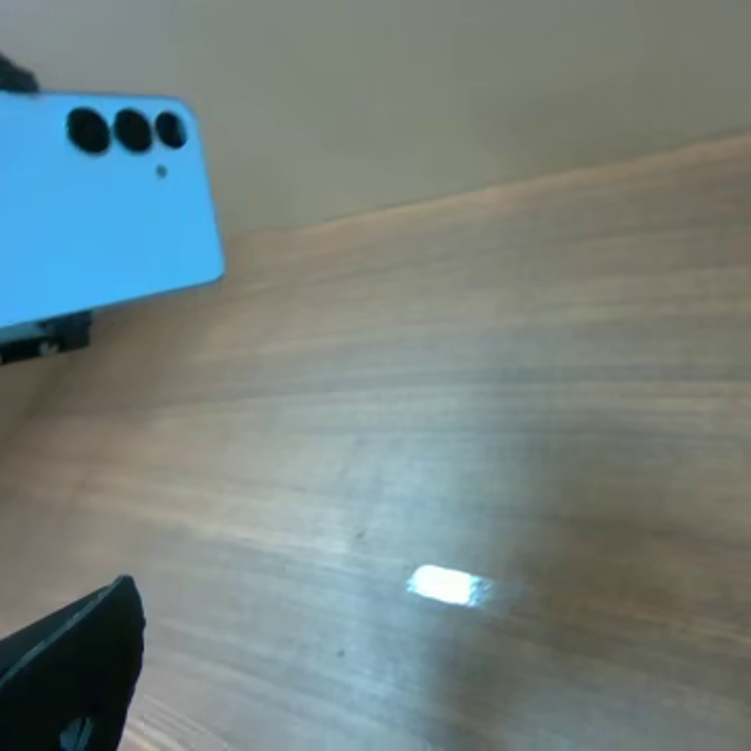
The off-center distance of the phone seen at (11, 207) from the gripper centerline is 5.6 in left.
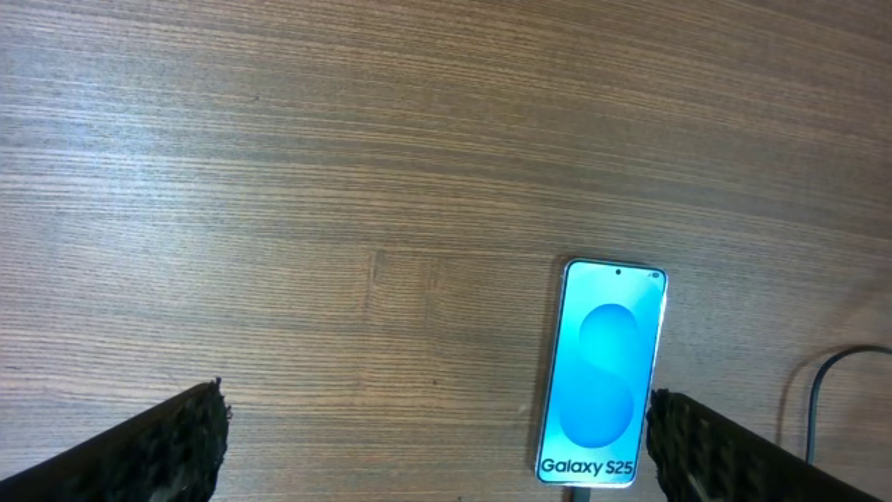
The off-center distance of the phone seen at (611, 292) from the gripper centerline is 4.1 in right.
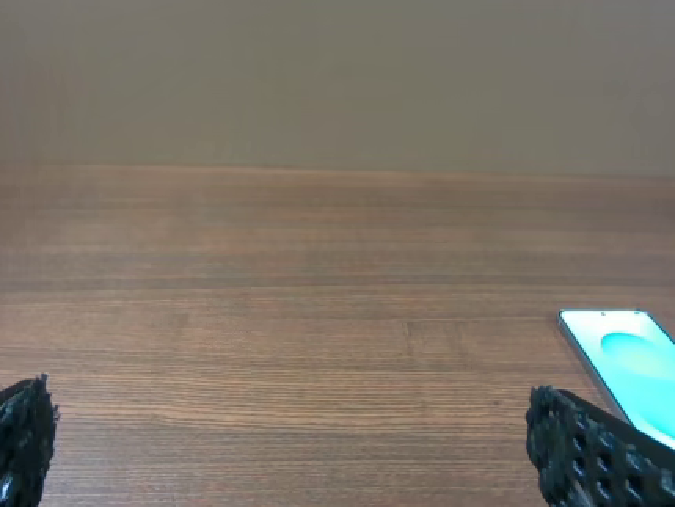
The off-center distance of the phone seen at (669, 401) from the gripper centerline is 9.0 in right.
